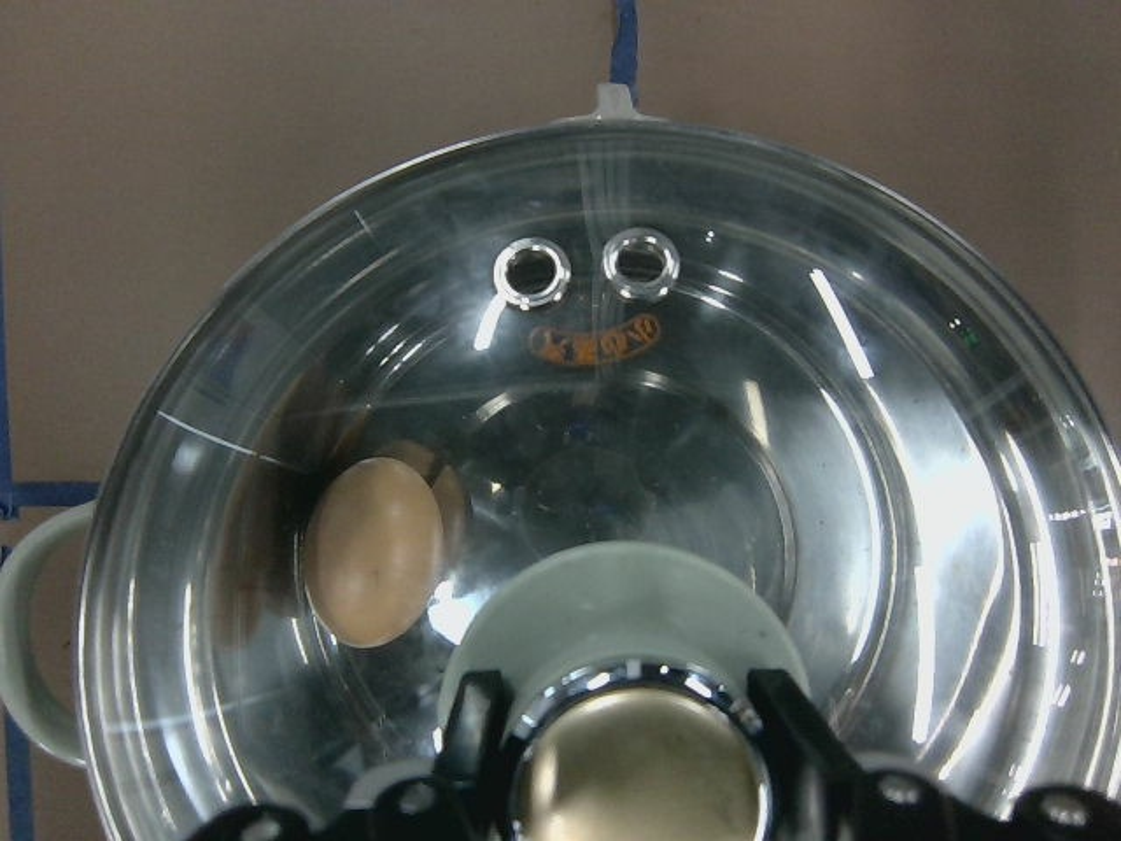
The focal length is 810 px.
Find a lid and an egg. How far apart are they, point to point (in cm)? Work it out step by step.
Lid: pixel (690, 340), depth ≈ 25.6 cm
Egg: pixel (375, 530), depth ≈ 24.1 cm
Gap in the image plane ≈ 11.2 cm
Depth gap = 25.6 - 24.1 = 1.5 cm
Distance = sqrt(gap in the image plane^2 + depth gap^2) = sqrt(11.2^2 + 1.5^2) = 11.3 cm
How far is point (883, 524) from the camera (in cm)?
25.6
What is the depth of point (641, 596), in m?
0.157
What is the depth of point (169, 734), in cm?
19.2
